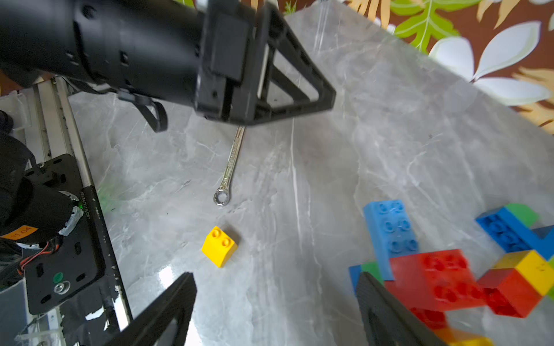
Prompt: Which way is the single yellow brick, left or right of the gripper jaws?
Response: left

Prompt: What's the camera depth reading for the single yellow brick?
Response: around 23.0 centimetres

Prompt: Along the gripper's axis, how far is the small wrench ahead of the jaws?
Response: around 21.2 centimetres

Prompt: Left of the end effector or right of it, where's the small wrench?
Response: left

